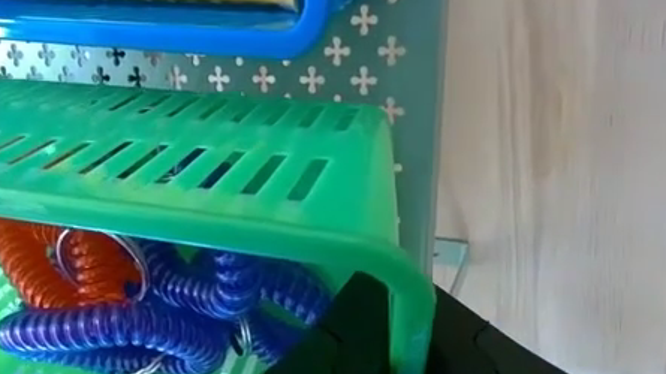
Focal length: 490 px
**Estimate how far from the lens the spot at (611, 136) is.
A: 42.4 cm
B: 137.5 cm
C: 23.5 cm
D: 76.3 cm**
C

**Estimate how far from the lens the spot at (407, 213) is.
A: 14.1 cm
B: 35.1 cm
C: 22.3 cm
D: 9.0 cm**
A

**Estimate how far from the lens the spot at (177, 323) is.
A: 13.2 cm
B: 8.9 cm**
A

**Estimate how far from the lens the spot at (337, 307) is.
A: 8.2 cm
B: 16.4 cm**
A

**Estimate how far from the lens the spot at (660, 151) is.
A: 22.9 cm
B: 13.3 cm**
A

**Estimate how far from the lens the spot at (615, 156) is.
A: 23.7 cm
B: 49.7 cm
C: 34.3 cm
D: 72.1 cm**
A

